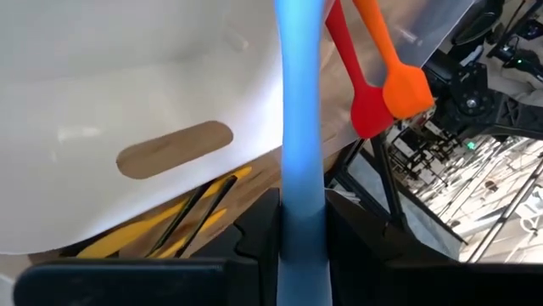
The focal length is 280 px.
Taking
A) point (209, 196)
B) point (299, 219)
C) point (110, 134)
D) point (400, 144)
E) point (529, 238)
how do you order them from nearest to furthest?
point (299, 219), point (110, 134), point (209, 196), point (529, 238), point (400, 144)

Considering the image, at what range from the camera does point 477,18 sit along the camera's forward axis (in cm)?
45.9

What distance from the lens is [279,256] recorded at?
0.304 ft

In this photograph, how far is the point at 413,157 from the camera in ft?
12.97

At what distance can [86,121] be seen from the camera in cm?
15.9

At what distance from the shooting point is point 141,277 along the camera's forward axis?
35 millimetres

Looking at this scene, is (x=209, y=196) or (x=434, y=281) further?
(x=209, y=196)

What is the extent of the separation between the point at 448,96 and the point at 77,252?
482 mm

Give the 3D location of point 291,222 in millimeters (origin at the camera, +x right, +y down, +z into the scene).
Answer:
(6, 22, 91)

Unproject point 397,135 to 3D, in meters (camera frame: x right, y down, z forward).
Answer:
(1.875, -0.299, 4.138)

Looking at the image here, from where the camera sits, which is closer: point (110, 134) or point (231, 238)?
point (231, 238)

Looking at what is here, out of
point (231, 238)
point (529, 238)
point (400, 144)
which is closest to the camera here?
point (231, 238)

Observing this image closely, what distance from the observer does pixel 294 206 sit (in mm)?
92

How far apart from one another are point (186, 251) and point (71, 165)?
12.33 inches

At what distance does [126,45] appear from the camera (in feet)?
0.46

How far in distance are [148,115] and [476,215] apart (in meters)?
3.58

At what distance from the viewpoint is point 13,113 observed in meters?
0.13

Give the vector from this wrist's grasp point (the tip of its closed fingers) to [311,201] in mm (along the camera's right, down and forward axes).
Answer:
(3, -4, -18)

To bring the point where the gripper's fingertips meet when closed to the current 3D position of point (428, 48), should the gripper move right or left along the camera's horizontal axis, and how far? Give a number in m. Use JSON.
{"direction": "right", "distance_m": 0.125}

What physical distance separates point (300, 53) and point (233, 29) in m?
0.10

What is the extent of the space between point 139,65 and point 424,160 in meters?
4.30

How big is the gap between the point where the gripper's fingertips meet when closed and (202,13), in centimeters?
11.9

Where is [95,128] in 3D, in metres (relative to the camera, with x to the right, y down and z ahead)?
(-0.109, -0.016, 0.167)

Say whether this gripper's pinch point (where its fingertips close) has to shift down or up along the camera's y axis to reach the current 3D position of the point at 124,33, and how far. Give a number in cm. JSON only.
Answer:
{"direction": "up", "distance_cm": 7.9}

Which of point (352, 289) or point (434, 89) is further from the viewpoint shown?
point (434, 89)

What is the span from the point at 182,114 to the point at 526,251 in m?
3.11

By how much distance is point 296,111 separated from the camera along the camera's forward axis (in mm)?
94
